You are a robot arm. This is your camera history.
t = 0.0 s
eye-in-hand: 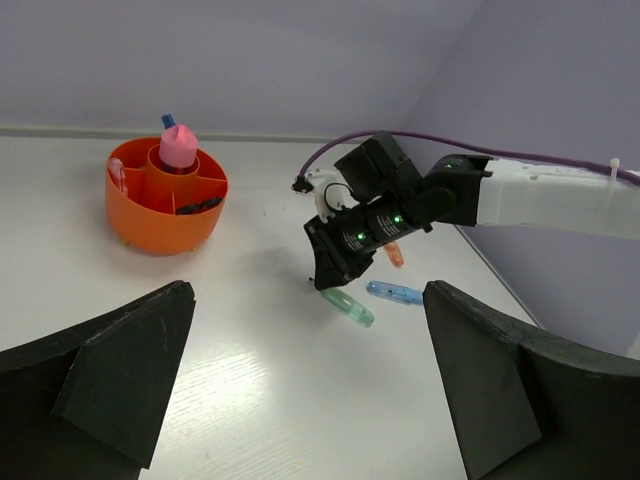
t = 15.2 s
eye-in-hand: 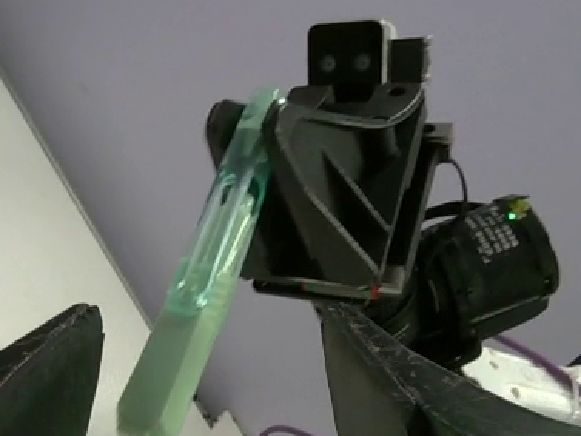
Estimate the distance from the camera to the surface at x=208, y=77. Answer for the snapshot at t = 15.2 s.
782mm
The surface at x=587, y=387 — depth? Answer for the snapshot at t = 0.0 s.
59mm
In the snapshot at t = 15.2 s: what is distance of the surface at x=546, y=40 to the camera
720mm
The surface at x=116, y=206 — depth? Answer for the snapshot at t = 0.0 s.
461mm
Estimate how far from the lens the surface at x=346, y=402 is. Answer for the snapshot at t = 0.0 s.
497mm
